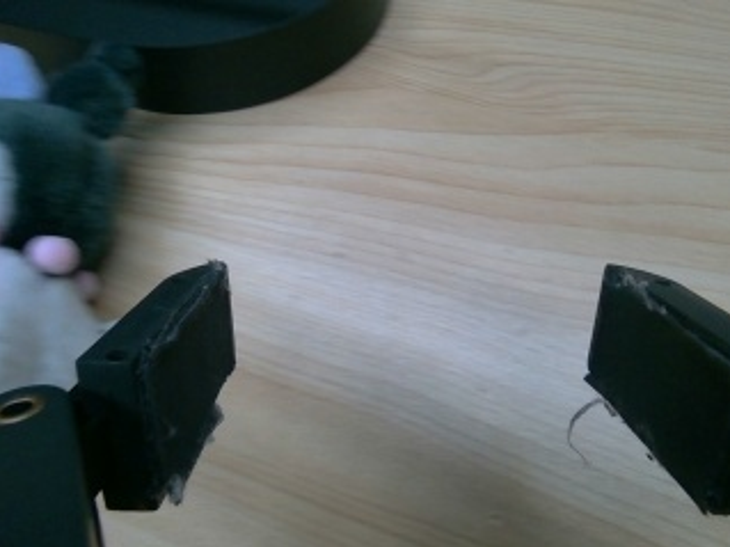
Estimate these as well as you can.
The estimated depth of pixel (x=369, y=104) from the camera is 190 millimeters.
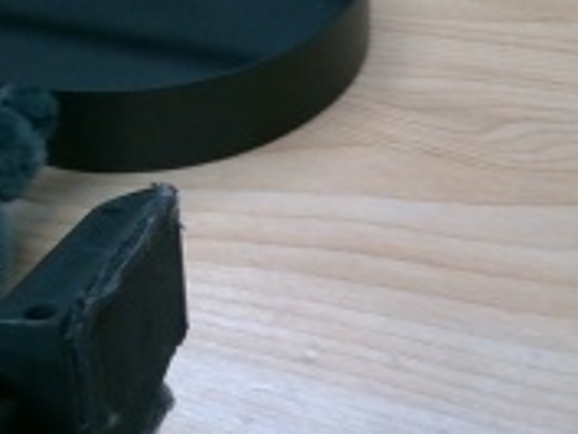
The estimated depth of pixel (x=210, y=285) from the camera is 183 millimeters.
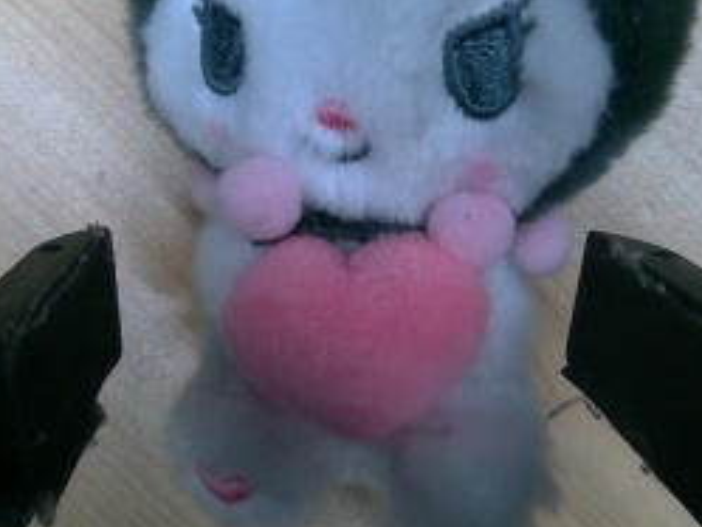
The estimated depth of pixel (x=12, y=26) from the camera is 106 millimeters.
